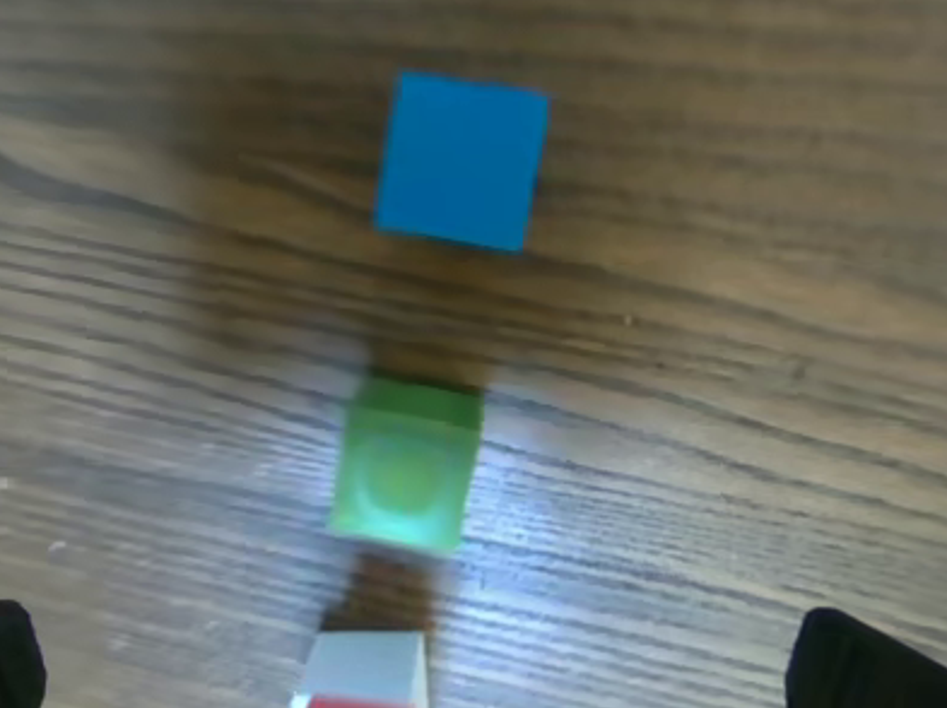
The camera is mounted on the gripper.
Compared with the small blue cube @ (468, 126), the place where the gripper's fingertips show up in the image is lower.
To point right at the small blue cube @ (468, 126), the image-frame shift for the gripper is up.
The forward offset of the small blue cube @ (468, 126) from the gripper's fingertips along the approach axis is 7 centimetres.
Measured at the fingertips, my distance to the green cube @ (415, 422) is 5 centimetres.
